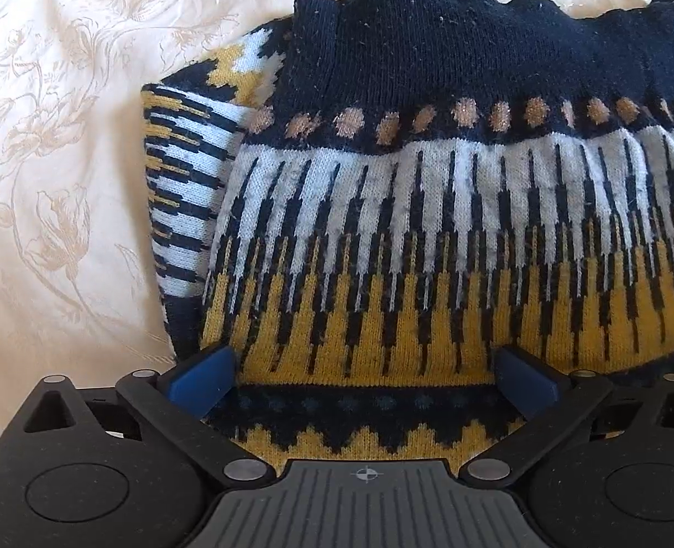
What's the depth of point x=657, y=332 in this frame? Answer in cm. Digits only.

11.5

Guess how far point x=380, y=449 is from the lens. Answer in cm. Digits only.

12.7

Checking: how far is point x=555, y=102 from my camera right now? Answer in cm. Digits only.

13.4

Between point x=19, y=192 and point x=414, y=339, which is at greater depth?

point x=19, y=192

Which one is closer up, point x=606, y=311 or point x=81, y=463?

point x=81, y=463

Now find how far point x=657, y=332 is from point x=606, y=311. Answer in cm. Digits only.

2.3

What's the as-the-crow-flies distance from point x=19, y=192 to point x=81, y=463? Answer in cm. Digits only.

20.0

